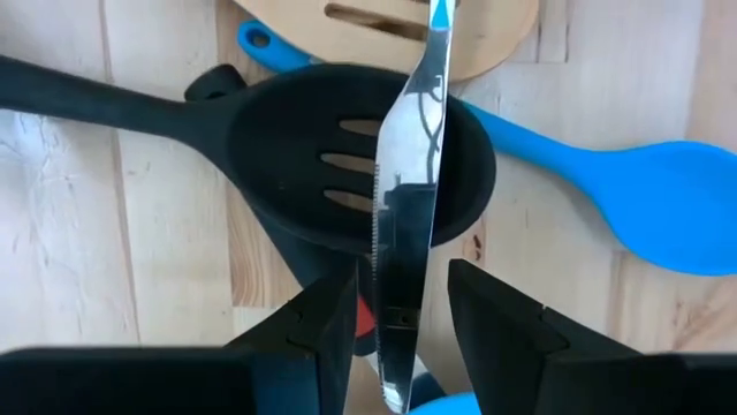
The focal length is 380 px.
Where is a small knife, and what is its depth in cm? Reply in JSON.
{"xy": [403, 196], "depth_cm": 9.6}
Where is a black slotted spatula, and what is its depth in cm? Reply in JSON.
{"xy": [347, 156], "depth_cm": 12.7}
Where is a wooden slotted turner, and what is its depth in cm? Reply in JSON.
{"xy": [392, 24], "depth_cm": 12.6}
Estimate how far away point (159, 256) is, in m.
0.159
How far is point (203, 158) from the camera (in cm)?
15.0
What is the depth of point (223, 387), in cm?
3.5
